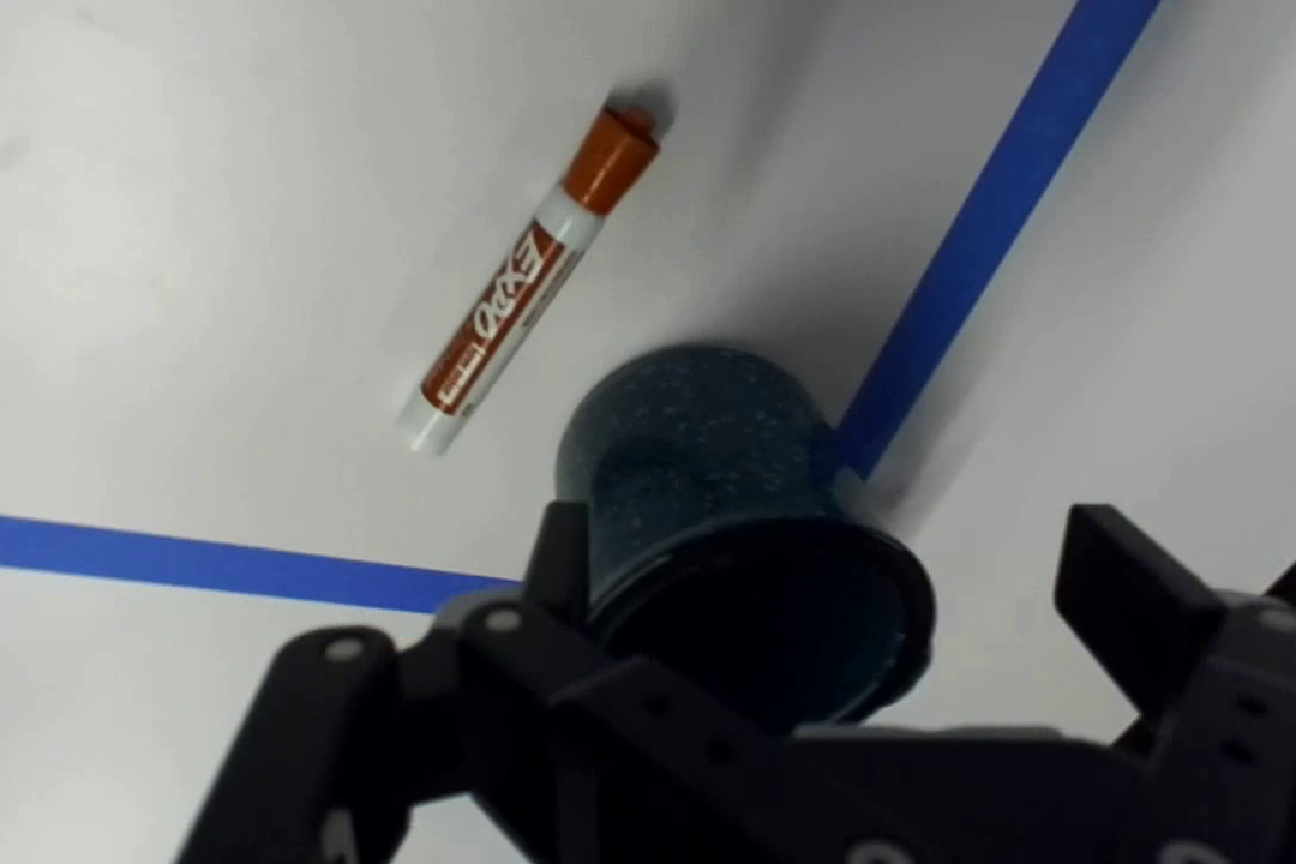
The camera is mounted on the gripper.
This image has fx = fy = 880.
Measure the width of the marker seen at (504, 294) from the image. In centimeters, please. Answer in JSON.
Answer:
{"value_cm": 1.8}
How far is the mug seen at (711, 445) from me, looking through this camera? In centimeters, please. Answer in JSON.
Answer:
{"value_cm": 24.1}
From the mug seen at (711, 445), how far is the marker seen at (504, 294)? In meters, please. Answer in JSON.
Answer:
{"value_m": 0.073}
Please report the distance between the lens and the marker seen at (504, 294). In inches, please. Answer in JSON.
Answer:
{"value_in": 9.8}
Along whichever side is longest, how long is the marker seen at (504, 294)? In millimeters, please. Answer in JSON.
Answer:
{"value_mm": 125}
